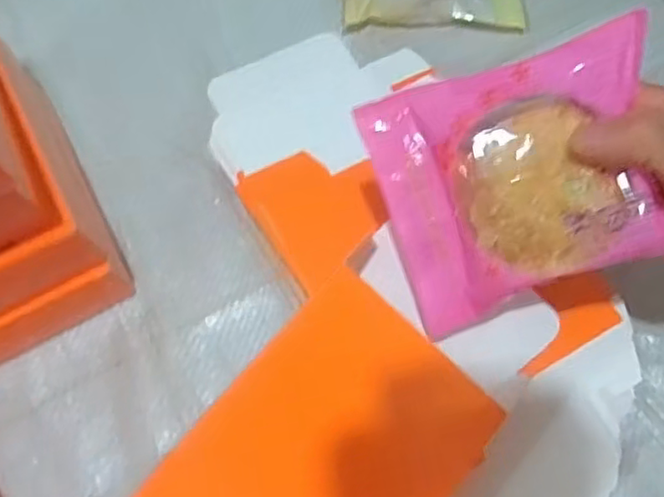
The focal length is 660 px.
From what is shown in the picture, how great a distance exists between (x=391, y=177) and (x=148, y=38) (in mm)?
269

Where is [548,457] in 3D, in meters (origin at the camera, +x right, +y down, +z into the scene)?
(0.109, 0.104, 0.332)

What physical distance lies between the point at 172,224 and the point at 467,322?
0.201 m

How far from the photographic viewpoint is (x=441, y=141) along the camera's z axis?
27.4 cm

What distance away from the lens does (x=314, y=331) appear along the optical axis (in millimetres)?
273

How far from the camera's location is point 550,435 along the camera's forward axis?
33.5 centimetres

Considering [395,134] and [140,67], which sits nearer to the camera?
[395,134]

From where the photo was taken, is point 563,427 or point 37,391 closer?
point 563,427

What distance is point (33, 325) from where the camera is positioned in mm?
401

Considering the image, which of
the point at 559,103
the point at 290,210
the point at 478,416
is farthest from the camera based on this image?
the point at 290,210

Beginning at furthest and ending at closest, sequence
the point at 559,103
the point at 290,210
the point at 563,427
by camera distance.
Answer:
the point at 290,210, the point at 563,427, the point at 559,103

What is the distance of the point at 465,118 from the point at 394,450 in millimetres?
139

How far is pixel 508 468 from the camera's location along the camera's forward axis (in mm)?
330

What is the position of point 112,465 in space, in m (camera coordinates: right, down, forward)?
(-0.115, 0.114, 0.369)

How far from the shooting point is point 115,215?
41.8 cm

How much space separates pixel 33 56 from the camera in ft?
1.499

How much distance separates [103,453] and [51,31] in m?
0.286

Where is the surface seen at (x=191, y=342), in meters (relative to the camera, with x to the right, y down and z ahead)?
(-0.079, 0.053, 0.389)

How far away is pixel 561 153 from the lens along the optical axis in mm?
254

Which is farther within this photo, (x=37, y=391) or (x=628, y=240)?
(x=37, y=391)

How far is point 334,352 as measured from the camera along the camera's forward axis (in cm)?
27.3

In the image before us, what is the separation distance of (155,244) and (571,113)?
262mm

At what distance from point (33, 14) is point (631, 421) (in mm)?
470
